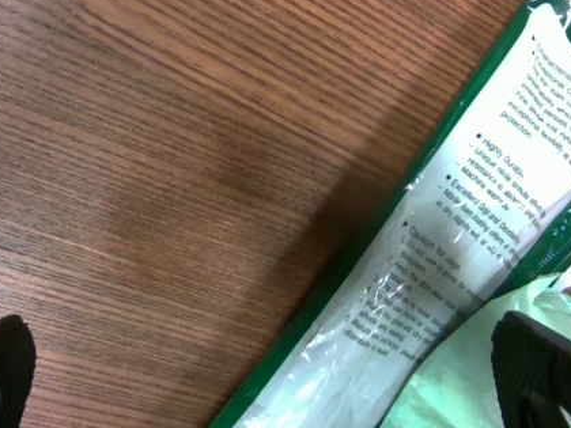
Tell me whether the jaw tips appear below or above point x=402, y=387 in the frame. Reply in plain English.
In the frame, the jaw tips are above point x=402, y=387.
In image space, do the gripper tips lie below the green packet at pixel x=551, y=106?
Yes.
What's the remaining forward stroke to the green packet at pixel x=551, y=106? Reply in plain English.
Approximately 7.1 cm.
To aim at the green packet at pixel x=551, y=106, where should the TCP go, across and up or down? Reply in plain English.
Correction is 9.5 cm to the right and 3.2 cm up.
